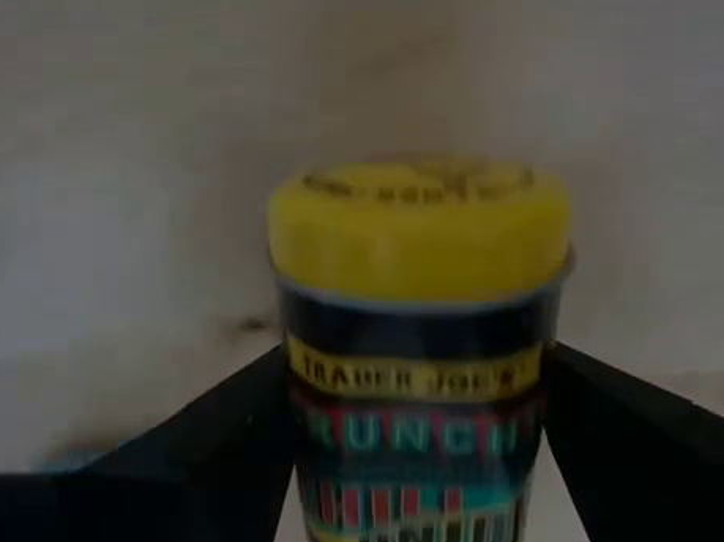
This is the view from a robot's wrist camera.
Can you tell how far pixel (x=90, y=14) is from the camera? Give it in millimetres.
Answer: 100 millimetres.
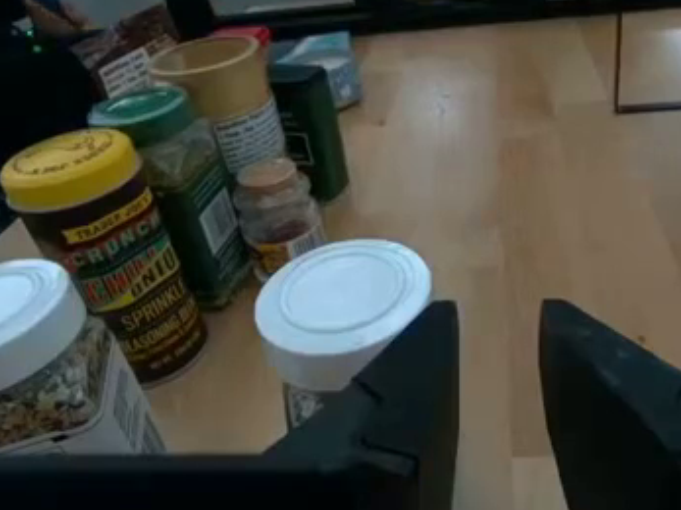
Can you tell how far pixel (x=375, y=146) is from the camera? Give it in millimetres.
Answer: 484 millimetres.
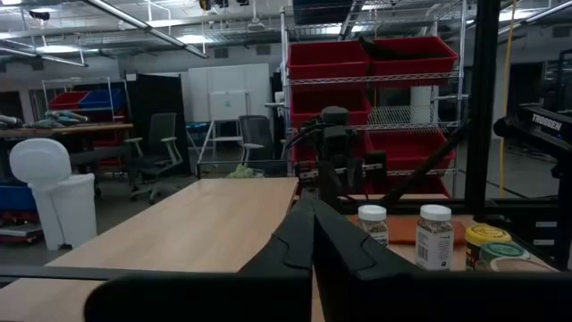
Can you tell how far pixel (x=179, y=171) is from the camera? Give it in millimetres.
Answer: 4109 millimetres.
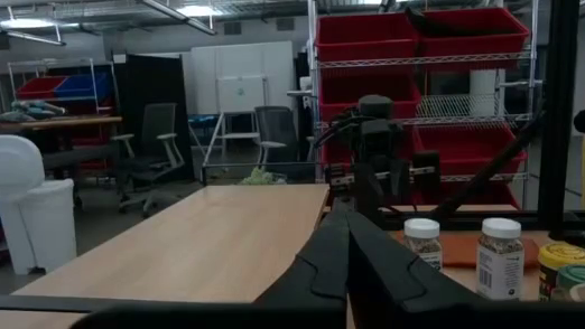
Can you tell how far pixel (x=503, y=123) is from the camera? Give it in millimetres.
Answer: 2015 millimetres.
